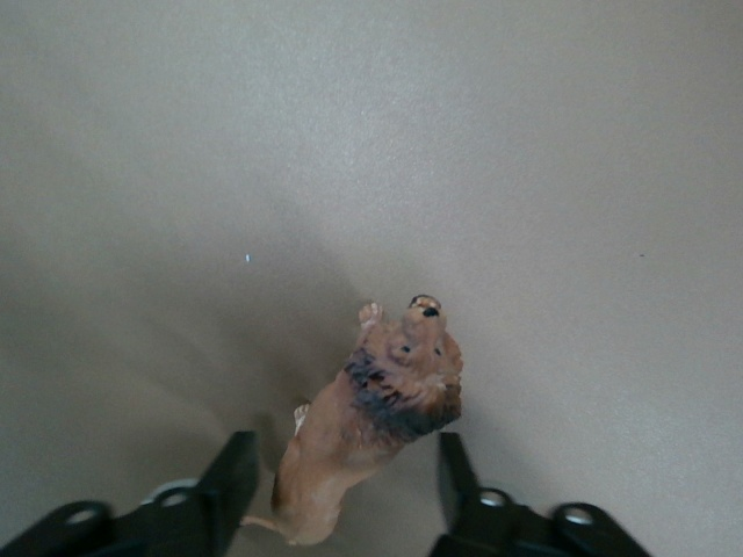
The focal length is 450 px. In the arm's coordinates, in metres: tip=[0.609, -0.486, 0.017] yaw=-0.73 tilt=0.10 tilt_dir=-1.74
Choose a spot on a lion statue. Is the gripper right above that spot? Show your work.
Lion statue: at (372, 435)
Going straight down, the gripper lands at: (346, 453)
Gap right in the image ~ 0.008 m
Gap up in the image ~ 0.024 m
Image right, in the arm's axes = (cos(yaw), sin(yaw)) = (cos(-0.73), sin(-0.73)) = (0.745, -0.667)
Image up, in the arm's axes = (-sin(yaw), cos(yaw)) = (0.667, 0.745)
Move = gap right * image right + gap up * image up = 0.008 * (0.745, -0.667) + 0.024 * (0.667, 0.745) = (0.022, 0.013) m
Target = tip + move = (0.609, -0.486) + (0.022, 0.013) = (0.631, -0.473) m
Distance to move = sqrt(0.022**2 + 0.013**2) = 0.026 m
Lined up (within 0.02 m)? 0.026 >= 0.02, so no
